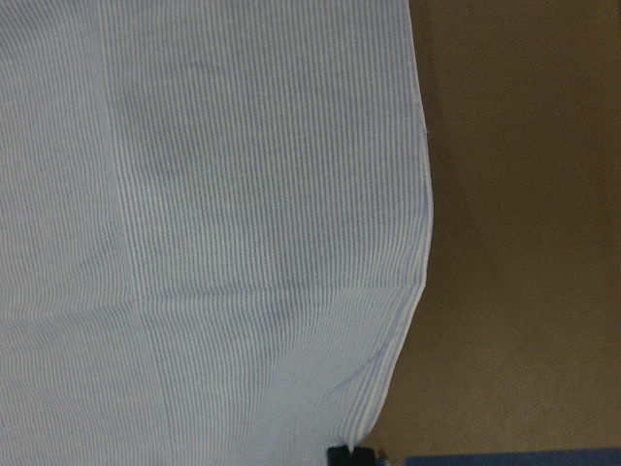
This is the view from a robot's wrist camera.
Tell me if the spot at column 117, row 317 is beyond 4 inches from the camera.
Yes.
which is deeper the spot at column 349, row 400 or the spot at column 292, row 274
Use a full sentence.
Comparing the spot at column 292, row 274 and the spot at column 349, row 400, the more distant object is the spot at column 292, row 274.
Quick check: how far is the spot at column 292, row 274 from the spot at column 528, row 366? Use a full sentence.
The vector from the spot at column 292, row 274 to the spot at column 528, row 366 has a length of 4.9 inches.
The spot at column 274, row 234 is how far from the camera? Use a full sentence.
From the look of it, the spot at column 274, row 234 is 8.9 inches from the camera.
What distance is the spot at column 528, row 366 from the camera at? Use a full sentence.
The spot at column 528, row 366 sits 8.6 inches from the camera.
How far from the camera would you say the spot at column 258, row 246 is? Use a full sentence.
The spot at column 258, row 246 appears at a camera distance of 8.9 inches.
